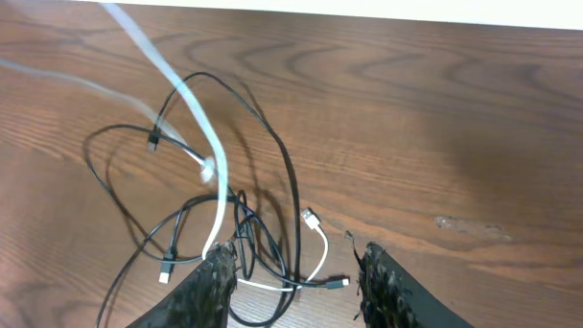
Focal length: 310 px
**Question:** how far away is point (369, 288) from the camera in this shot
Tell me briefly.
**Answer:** Depth: 73 millimeters.

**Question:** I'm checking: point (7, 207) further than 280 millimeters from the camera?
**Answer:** yes

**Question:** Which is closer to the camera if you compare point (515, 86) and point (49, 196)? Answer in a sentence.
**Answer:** The nearer one is point (515, 86).

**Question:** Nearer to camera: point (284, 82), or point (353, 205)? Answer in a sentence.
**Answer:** Pretty sure it's point (353, 205).

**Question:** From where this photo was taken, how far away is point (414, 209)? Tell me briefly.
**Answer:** 393 millimeters.

